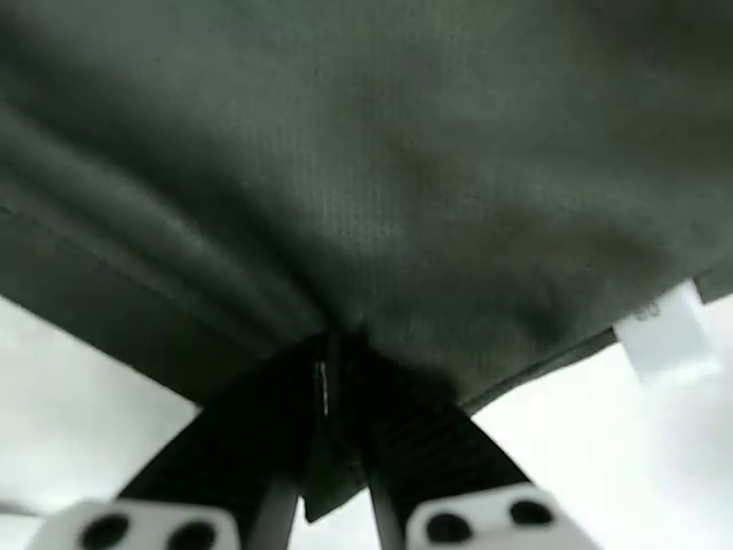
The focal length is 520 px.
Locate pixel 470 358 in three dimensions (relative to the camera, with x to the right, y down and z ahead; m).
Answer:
(0.028, 0.022, 0.138)

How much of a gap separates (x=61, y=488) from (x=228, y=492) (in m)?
0.092

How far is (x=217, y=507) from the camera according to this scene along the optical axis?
0.262 ft

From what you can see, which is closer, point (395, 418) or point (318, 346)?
point (395, 418)

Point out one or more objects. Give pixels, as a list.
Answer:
- dark cloth (378, 229)

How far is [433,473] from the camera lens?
87 mm

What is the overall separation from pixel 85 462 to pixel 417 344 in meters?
0.096

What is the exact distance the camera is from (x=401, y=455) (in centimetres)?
9.1

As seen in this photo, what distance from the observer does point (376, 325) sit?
0.443 feet

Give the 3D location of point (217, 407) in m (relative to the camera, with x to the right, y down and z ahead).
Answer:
(-0.029, 0.026, 0.102)

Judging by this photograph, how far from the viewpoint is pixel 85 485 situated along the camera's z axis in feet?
0.473

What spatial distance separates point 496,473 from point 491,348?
5.3cm

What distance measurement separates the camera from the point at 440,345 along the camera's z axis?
0.450ft

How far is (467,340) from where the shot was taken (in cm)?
13.7

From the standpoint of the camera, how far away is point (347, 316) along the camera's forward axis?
0.134 metres
